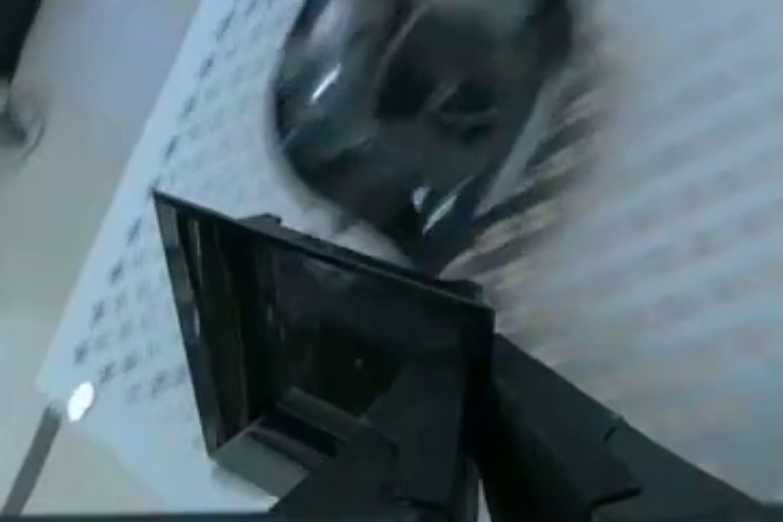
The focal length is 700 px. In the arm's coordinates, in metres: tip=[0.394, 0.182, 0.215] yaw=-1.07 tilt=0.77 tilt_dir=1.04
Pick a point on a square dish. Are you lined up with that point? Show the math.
Square dish: at (327, 349)
Going straight down, the gripper lands at: (556, 387)
Error right in the picture ≈ -0.022 m
Error up in the picture ≈ 0.003 m
Picture right, in the arm's axes = (cos(yaw), sin(yaw)) = (cos(-1.07), sin(-1.07)) = (0.480, -0.877)
Picture up, in the arm's axes = (-sin(yaw), cos(yaw)) = (0.877, 0.480)
Move = error right × picture right + error up × picture up = -0.022 × (0.480, -0.877) + 0.003 × (0.877, 0.480) = (-0.008, 0.021) m
Goal = tip + move = (0.394, 0.182) + (-0.008, 0.021) = (0.386, 0.203) m
Length of the move = √((-0.008)² + 0.021²) = 0.022 m
Lined up (within 0.02 m)? 0.022 ≥ 0.02, so no
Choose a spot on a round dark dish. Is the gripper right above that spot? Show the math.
Round dark dish: at (421, 48)
Going straight down, the gripper lands at: (556, 387)
Error right in the picture ≈ -0.023 m
Error up in the picture ≈ 0.085 m
Picture right, in the arm's axes = (cos(yaw), sin(yaw)) = (cos(-1.07), sin(-1.07)) = (0.480, -0.877)
Picture up, in the arm's axes = (-sin(yaw), cos(yaw)) = (0.877, 0.480)
Move = error right × picture right + error up × picture up = -0.023 × (0.480, -0.877) + 0.085 × (0.877, 0.480) = (0.064, 0.061) m
Goal = tip + move = (0.394, 0.182) + (0.064, 0.061) = (0.458, 0.243) m
Length of the move = √(0.064² + 0.061²) = 0.088 m
Lined up (within 0.02 m)? 0.088 ≥ 0.02, so no
